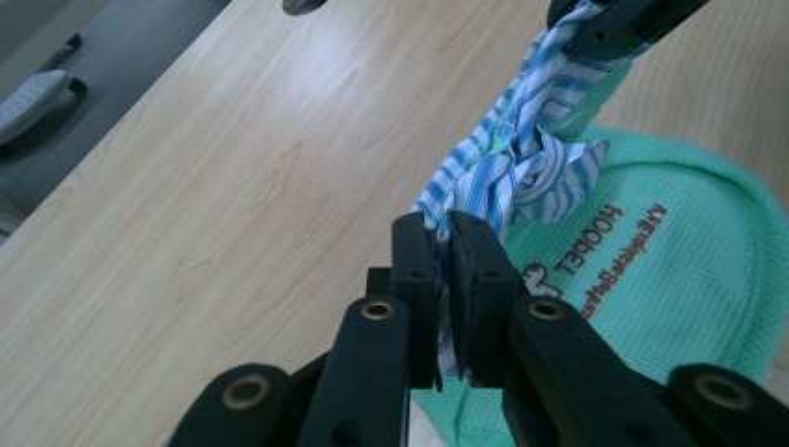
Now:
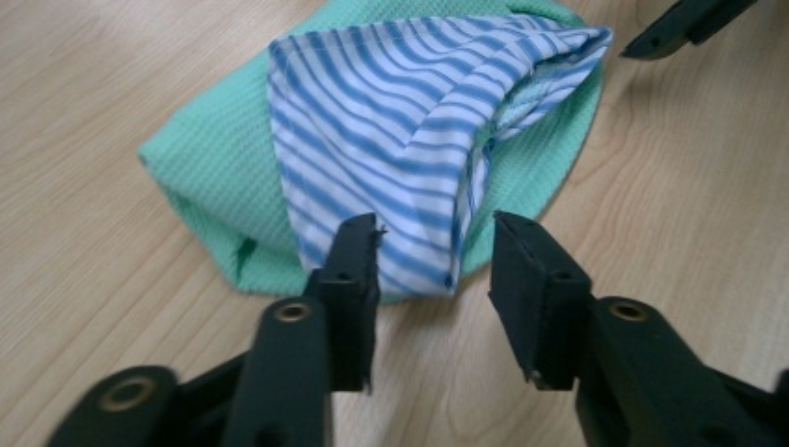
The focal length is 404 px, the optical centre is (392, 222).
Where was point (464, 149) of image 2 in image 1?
moved
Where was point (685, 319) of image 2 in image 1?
out of view
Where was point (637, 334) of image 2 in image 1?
on the gripper
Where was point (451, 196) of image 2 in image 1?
moved
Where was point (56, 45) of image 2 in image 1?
[251, 201]
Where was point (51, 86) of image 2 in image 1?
[257, 245]
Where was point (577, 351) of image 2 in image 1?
on the gripper
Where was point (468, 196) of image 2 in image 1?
moved
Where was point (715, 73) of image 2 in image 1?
out of view
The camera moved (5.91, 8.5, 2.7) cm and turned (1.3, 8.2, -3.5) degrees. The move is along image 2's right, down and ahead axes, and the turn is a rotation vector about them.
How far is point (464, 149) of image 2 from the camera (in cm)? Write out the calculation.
Match in image 1: it moved, so can't triangulate
Depth by eye ≈ 13.4 cm
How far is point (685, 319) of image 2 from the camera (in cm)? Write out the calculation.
Match in image 1: out of view, so can't triangulate
Depth by eye ≈ 12.5 cm
